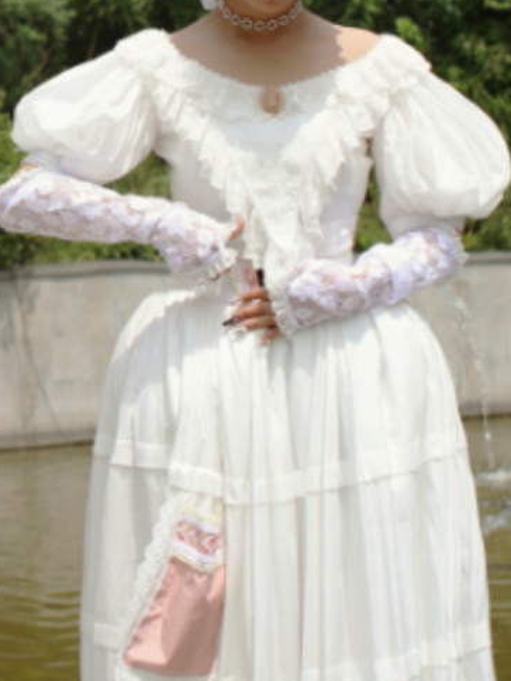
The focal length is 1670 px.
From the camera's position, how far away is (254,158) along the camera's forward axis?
2519 millimetres

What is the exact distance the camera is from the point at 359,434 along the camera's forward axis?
2310 mm

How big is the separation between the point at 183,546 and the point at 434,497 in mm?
365

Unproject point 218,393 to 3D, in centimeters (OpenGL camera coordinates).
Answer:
(-5, -8, -237)

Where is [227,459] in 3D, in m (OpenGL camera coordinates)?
(-0.04, -0.17, -2.33)

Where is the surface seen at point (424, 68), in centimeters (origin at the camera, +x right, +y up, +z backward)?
(26, 41, -255)

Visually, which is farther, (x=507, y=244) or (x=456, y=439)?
(x=507, y=244)

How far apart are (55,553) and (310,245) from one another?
5409 mm

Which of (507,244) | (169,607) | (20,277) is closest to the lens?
(169,607)

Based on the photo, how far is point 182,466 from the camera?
2.34m

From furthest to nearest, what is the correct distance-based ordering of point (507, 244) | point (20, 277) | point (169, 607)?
1. point (507, 244)
2. point (20, 277)
3. point (169, 607)

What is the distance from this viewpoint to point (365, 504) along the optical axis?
7.51ft

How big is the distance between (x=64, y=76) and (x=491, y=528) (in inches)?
228

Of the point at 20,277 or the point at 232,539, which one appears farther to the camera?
the point at 20,277

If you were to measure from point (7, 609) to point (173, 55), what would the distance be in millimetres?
4372

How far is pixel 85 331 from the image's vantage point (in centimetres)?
1235

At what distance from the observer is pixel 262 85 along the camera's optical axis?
99.8 inches

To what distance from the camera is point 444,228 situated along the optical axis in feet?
8.35

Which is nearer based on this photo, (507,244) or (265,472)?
(265,472)

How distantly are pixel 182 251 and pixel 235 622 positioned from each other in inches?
21.2

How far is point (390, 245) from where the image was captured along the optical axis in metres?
2.46

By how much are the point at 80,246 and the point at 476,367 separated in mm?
3346

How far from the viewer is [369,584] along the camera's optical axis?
89.3 inches
